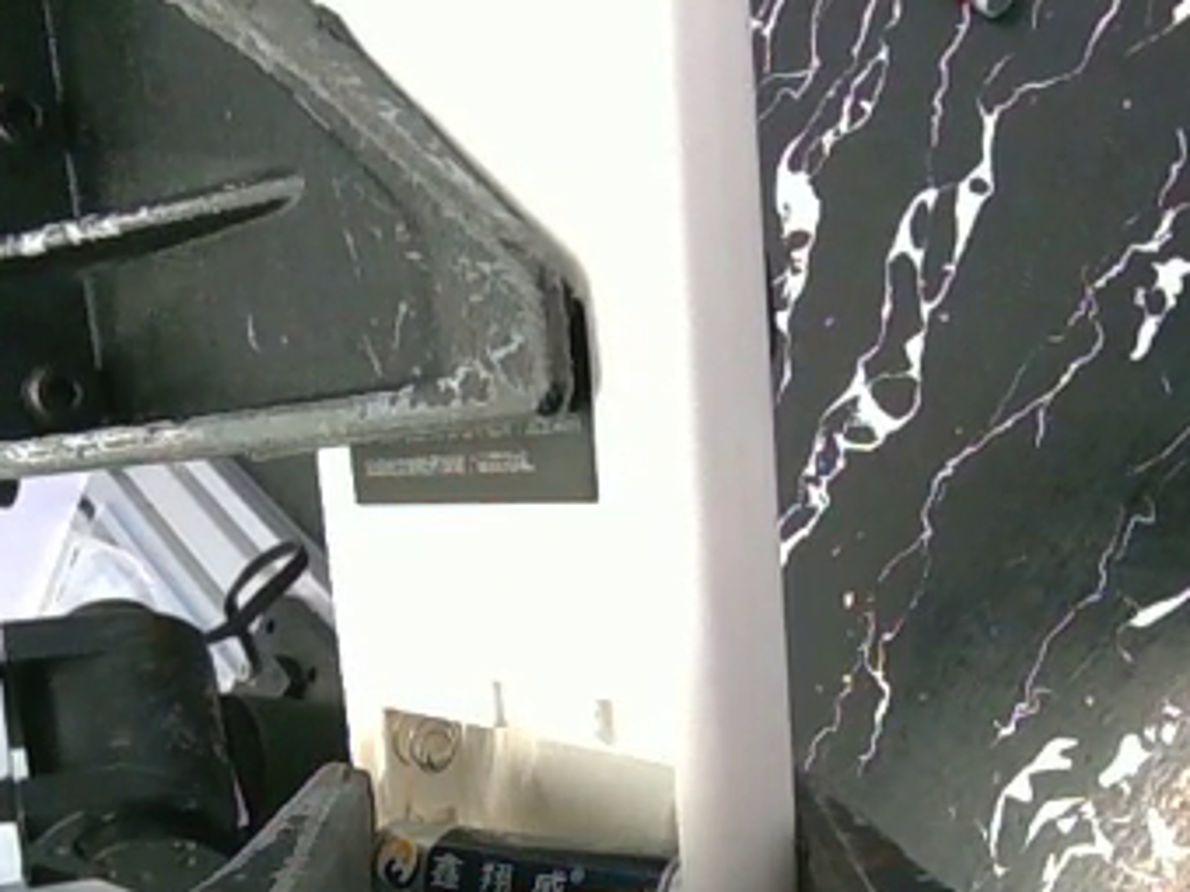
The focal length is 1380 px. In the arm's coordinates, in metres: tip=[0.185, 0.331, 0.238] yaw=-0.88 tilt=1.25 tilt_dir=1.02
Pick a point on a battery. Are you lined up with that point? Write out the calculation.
Battery: at (439, 869)
Where the gripper would land, going straight down: (589, 808)
Error right in the image ≈ -0.003 m
Error up in the image ≈ -0.007 m
Image right, in the arm's axes = (cos(yaw), sin(yaw)) = (cos(-0.88), sin(-0.88)) = (0.637, -0.771)
Image up, in the arm's axes = (-sin(yaw), cos(yaw)) = (0.771, 0.637)
Move = error right × image right + error up × image up = -0.003 × (0.637, -0.771) + (-0.007) × (0.771, 0.637) = (-0.007, -0.002) m
Target = tip + move = (0.185, 0.331) + (-0.007, -0.002) = (0.178, 0.329) m
Distance to move = √((-0.007)² + (-0.002)²) = 0.007 m
Lined up (within 0.02 m)? 0.007 < 0.02, so yes
